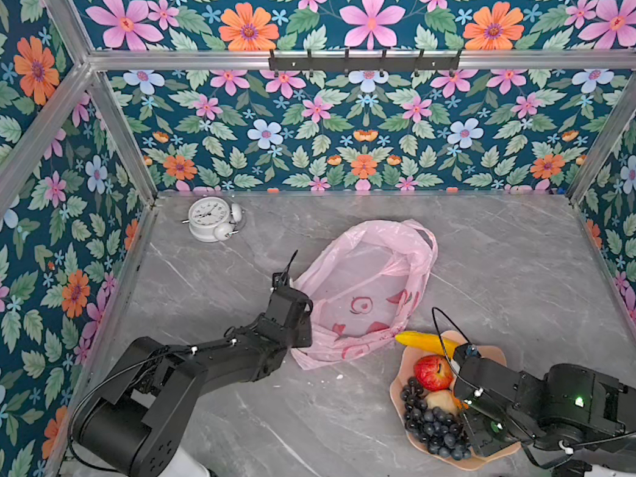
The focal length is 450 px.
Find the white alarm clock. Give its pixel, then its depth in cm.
(210, 219), 111.9 cm
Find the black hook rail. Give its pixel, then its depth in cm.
(347, 64), 94.0 cm
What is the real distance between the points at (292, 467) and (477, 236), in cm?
68.8
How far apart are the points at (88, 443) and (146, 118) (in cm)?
82.1
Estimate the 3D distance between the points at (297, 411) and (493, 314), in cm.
47.5
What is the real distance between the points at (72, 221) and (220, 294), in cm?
34.5
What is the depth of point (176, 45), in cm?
93.7
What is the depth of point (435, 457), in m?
0.76
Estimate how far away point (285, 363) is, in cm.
93.0
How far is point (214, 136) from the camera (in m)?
1.12
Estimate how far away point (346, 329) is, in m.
0.97
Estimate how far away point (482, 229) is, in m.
1.16
